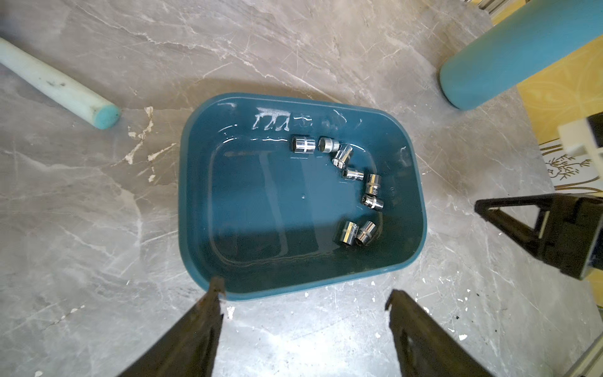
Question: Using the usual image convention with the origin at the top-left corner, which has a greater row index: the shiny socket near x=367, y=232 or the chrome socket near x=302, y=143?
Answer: the shiny socket

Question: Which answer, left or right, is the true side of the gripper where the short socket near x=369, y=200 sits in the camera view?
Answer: right

